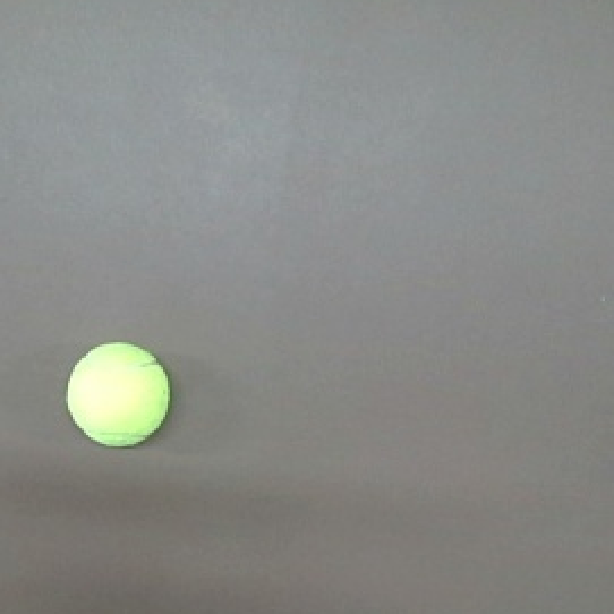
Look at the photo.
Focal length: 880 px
- Any idea how wide the ball is? Give it in cm. Answer in JSON.
- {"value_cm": 6.6}
- Range to the ball? Give it in cm. Answer in JSON.
- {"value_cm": 54.9}
